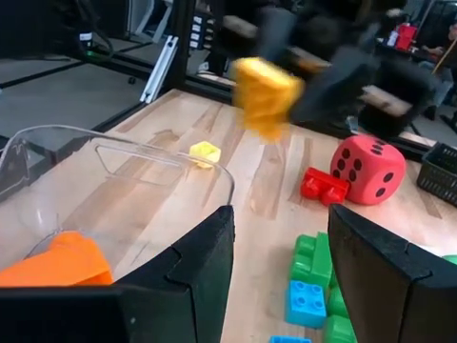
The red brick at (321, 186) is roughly 41 mm across.
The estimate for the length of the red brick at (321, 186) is 64 mm.
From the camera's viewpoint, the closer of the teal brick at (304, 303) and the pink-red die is the teal brick.
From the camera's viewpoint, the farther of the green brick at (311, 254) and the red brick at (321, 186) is the red brick.
